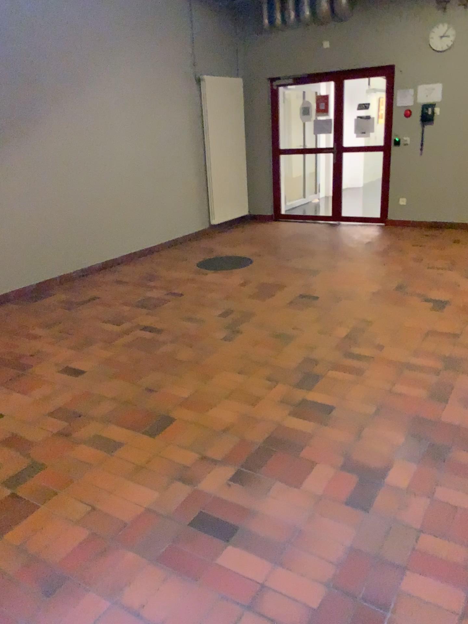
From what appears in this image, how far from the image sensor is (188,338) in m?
3.90

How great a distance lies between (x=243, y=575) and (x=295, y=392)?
1351mm

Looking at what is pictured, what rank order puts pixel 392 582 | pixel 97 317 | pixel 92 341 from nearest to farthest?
pixel 392 582
pixel 92 341
pixel 97 317

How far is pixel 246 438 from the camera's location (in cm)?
262

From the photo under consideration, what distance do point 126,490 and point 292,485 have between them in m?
0.73

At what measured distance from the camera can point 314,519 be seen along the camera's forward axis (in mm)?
2059

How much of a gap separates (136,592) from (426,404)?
1805 millimetres

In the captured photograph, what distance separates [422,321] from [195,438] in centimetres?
219

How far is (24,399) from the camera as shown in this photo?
10.2ft

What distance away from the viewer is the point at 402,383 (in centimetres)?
309

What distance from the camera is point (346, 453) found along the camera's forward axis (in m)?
2.46

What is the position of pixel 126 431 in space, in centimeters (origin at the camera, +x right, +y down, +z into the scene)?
(-56, 67, 273)

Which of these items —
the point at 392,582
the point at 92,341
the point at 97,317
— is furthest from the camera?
the point at 97,317

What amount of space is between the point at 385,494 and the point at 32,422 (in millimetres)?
1900

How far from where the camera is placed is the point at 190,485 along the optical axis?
230 centimetres

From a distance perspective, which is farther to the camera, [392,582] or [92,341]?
[92,341]

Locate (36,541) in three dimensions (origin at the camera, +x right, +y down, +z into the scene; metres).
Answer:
(-0.77, 0.92, 2.02)

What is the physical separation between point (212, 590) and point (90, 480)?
851 millimetres

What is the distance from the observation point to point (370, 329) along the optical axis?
3.89m

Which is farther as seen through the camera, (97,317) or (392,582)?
(97,317)

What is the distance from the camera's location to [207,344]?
3.80m

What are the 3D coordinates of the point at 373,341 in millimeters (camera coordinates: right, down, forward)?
(998, 257, 3682)
